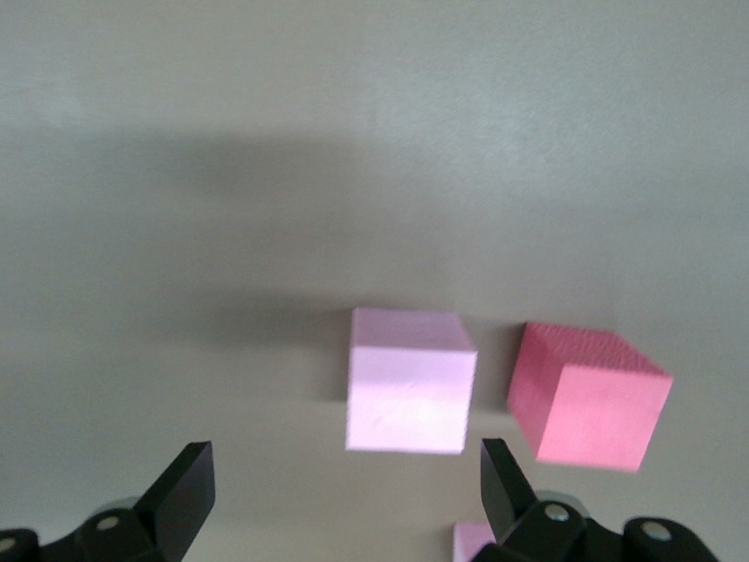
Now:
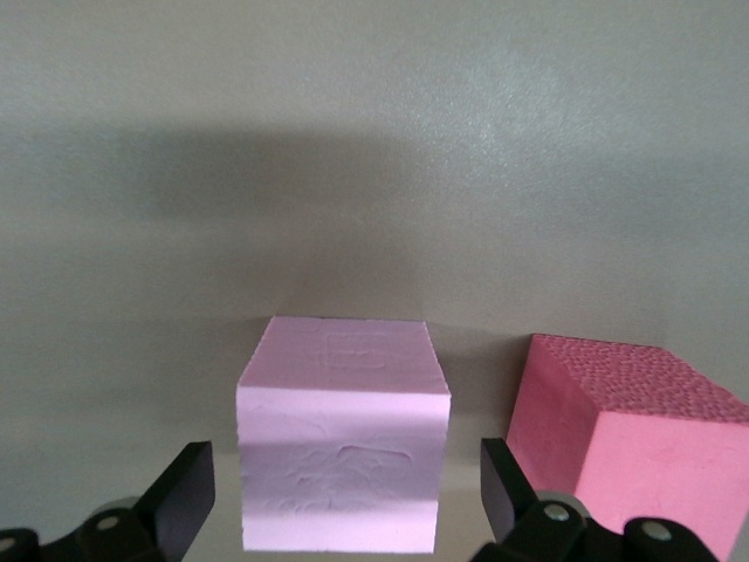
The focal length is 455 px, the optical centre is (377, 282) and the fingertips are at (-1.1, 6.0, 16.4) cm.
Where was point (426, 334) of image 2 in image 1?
[457, 320]
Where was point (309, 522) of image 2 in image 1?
[389, 431]
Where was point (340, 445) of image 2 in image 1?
[409, 383]
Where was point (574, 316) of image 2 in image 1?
[554, 310]
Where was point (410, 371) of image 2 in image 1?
[452, 339]
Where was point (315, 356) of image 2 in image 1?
[392, 331]
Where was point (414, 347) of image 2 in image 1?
[451, 327]
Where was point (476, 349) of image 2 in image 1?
[489, 332]
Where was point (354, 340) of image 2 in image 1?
[411, 323]
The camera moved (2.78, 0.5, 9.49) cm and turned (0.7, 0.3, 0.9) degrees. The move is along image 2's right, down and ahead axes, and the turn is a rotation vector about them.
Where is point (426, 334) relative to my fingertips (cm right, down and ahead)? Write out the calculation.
Match in image 1: (457, 320)
Lens distortion: small
Corrected for the turn = (457, 320) rotated by (-0.7, -0.3, -0.9) degrees = (455, 324)
Shift in x = 455 - 426 = 29 px
Pixels from centre = 455 - 377 = 78 px
Depth = (focal length · move right - pixels from centre · move ahead) / shift = (455 · 2.78 - 78 · 9.49) / 29 = (1264.9 - 740.22) / 29 = 524.68 / 29 = 18.1 cm
Right of the camera = (x - centre x) · depth / focal length = (426 - 377) · 18.1 / 455 = 1.9 cm
Down from the camera = (y - centre y) · depth / focal length = (334 - 282) · 18.1 / 455 = 2.1 cm
Offset = (right, down, depth) - fingertips = (1.9, 2.1, 18.1) - (-1.1, 6.0, 16.4) = (3.0, -3.9, 1.7) cm
Between the fingers? no
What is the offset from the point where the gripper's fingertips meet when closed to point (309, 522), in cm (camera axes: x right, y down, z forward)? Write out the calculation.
Match in image 1: (389, 431)
Lens distortion: small
Corrected for the turn = (389, 431) rotated by (-0.7, -0.3, -0.9) degrees = (389, 437)
Shift in y = 437 - 522 = -85 px
Pixels from centre = 437 - 282 = 155 px
Depth = (focal length · move down - pixels from centre · move ahead) / shift = (455 · 0.5 - 155 · 9.49) / (-85) = (227.5 - 1470.95) / (-85) = -1243.45 / (-85) = 14.6 cm
Right of the camera = (x - centre x) · depth / focal length = (309 - 377) · 14.6 / 455 = -2.2 cm
Down from the camera = (y - centre y) · depth / focal length = (522 - 282) · 14.6 / 455 = 7.7 cm
Offset = (right, down, depth) - fingertips = (-2.2, 7.7, 14.6) - (-1.1, 6.0, 16.4) = (-1.1, 1.7, -1.8) cm
Between the fingers? maybe
